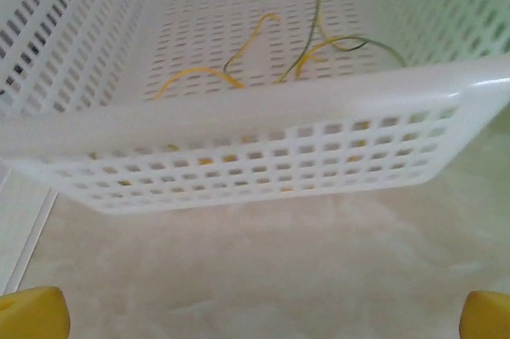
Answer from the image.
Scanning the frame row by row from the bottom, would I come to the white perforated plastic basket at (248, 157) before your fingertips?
no
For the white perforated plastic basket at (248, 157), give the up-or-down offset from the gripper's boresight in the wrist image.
up by 4 mm
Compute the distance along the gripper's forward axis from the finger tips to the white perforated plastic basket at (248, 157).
around 78 mm
